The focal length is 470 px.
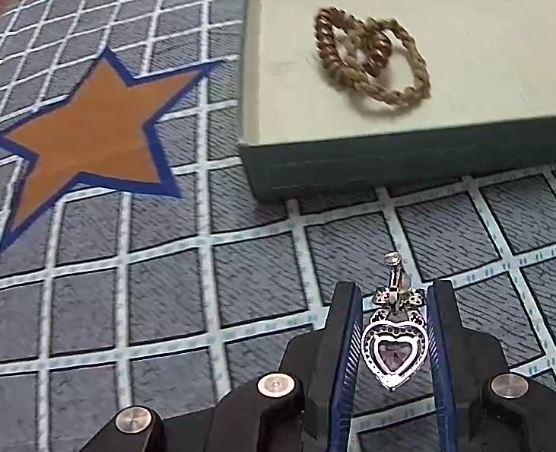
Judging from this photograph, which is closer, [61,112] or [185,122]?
[185,122]

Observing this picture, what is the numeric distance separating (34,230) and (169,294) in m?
0.089

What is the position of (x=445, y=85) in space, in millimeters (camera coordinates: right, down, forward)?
(87, -75, 230)

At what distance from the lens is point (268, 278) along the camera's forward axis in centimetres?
18.5

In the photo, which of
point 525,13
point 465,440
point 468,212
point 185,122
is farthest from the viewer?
point 525,13

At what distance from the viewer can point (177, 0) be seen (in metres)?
0.335

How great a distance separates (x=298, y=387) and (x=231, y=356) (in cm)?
9.4

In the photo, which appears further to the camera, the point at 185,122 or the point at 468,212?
the point at 185,122

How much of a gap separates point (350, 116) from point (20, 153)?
0.652 ft

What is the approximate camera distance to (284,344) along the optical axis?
6.59 inches

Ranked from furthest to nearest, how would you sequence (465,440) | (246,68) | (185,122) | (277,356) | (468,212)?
(185,122) → (246,68) → (468,212) → (277,356) → (465,440)

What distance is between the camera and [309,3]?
29.7 centimetres

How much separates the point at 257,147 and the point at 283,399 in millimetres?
117

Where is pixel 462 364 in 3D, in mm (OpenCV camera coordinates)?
(33, 27, 81)

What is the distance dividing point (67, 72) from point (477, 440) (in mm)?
326

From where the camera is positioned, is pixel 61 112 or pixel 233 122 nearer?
pixel 233 122

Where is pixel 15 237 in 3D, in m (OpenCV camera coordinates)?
(-0.139, 0.009, 0.218)

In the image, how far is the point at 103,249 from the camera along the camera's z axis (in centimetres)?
20.6

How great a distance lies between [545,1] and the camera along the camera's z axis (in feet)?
0.906

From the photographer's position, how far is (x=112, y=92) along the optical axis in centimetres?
27.3

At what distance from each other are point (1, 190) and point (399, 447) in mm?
240

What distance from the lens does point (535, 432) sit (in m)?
0.060

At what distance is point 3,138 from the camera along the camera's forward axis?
268 mm
